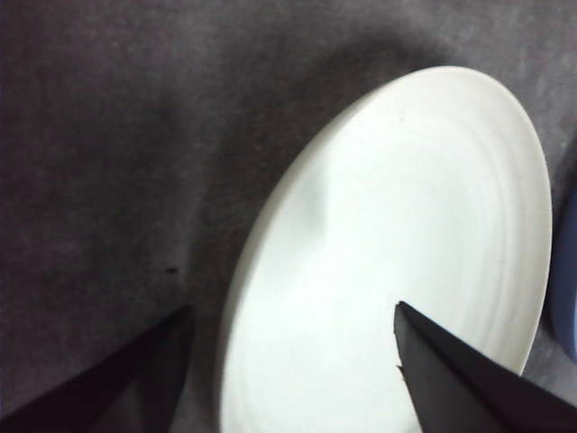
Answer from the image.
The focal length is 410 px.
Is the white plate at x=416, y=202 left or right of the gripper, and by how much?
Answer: 5.7 centimeters to the right.
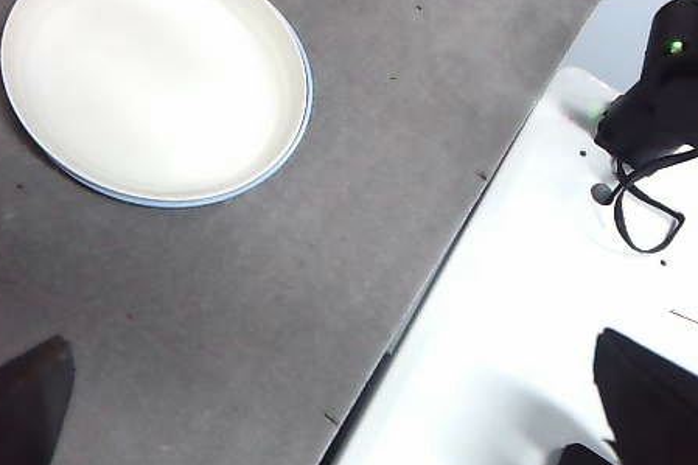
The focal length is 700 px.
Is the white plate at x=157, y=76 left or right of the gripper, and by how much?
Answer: 13.1 centimeters to the left.
